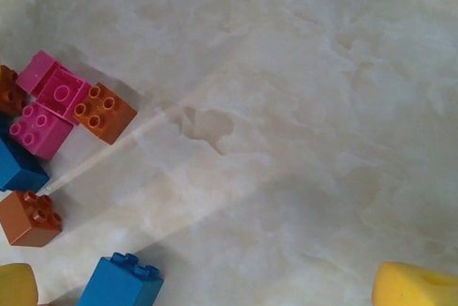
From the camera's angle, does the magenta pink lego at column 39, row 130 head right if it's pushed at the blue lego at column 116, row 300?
Yes

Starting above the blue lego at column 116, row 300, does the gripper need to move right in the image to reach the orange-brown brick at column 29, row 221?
No

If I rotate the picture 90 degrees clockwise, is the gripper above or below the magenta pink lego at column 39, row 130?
Below

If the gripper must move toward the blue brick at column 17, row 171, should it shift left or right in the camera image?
Left

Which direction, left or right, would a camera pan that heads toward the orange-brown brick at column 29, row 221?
Left

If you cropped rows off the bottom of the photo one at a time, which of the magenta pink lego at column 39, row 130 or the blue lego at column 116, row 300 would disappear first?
The blue lego

